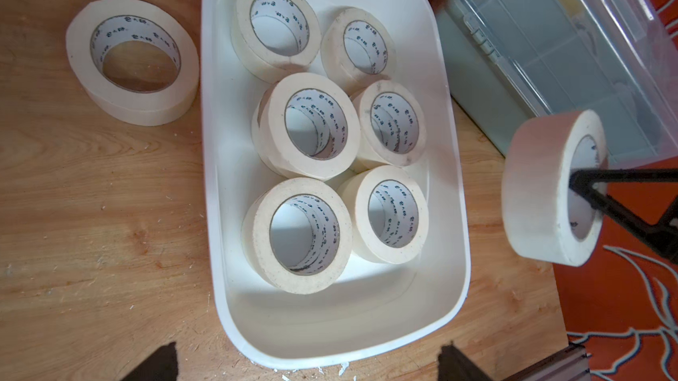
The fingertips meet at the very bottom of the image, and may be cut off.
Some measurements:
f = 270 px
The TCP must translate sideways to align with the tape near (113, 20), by 19 cm left.
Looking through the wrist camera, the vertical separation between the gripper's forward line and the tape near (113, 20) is 12 cm up.
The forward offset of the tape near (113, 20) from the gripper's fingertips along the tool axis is 26 cm.
